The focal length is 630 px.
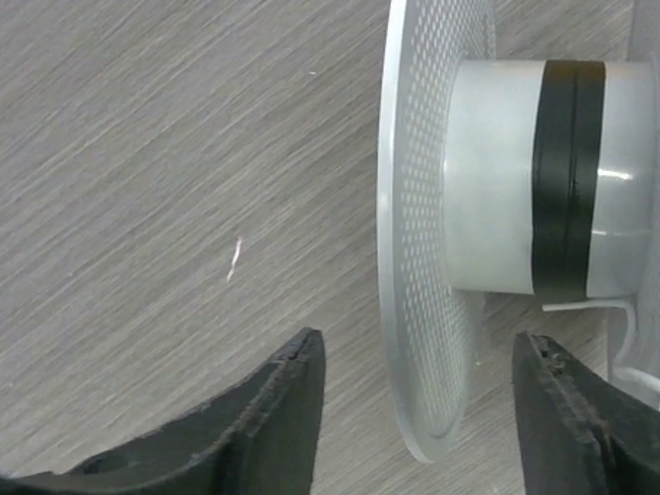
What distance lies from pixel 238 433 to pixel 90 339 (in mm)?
323

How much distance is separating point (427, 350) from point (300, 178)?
0.20 m

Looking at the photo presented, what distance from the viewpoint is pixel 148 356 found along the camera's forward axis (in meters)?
0.37

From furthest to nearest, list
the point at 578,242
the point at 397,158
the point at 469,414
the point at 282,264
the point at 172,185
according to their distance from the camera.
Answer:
the point at 172,185
the point at 282,264
the point at 469,414
the point at 578,242
the point at 397,158

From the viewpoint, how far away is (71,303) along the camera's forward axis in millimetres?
393

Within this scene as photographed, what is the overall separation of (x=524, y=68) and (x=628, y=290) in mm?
74

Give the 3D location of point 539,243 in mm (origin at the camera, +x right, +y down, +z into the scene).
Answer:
(62, -1, 177)

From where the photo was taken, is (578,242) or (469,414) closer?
(578,242)

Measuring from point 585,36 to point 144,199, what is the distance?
0.862ft

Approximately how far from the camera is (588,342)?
28.9 cm

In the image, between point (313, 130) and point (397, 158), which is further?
point (313, 130)

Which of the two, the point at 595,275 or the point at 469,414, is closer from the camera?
the point at 595,275

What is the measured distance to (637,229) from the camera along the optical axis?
0.542ft

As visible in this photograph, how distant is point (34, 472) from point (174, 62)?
25.8 cm

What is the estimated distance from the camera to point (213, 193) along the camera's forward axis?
1.220 feet

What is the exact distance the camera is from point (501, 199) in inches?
6.95

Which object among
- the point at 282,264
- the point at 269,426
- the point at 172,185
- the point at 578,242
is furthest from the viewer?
the point at 172,185

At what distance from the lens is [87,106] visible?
410 mm

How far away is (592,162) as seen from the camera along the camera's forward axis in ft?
0.55

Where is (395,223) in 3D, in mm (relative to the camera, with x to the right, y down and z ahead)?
(15, -5, 135)

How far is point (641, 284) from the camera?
0.532 feet

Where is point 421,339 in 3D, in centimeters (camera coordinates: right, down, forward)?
(2.4, 2.4, 16.0)
